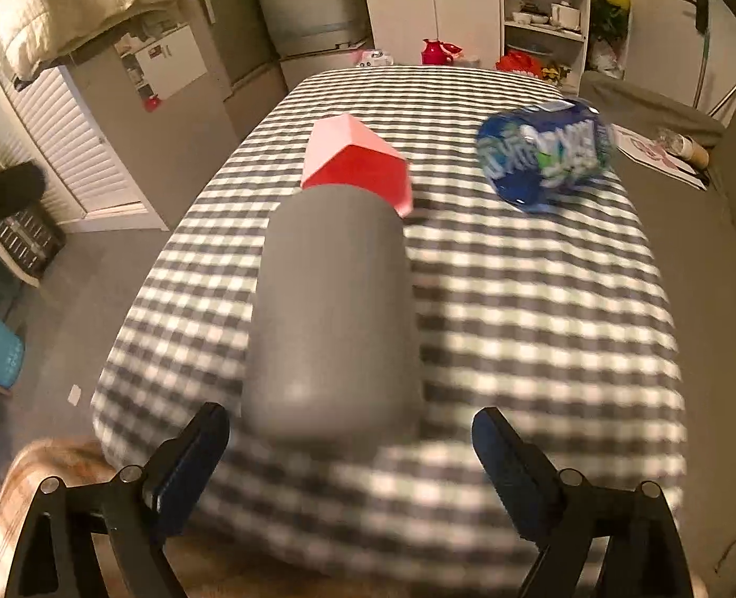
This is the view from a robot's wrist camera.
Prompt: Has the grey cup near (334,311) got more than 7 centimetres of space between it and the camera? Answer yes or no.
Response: yes

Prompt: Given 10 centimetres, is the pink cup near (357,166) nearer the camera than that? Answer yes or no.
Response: no

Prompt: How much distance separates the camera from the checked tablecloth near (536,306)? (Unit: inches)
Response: Close to 6.6 inches.

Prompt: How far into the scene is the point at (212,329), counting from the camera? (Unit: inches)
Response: It's about 7.4 inches away.

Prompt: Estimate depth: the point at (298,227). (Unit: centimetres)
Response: I'd say 12.6 centimetres.

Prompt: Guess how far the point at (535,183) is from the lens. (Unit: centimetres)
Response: Around 17.9 centimetres.

